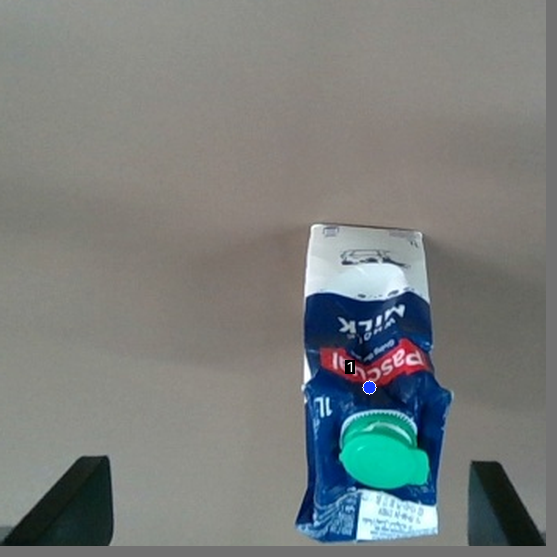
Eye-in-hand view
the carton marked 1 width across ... 6 cm
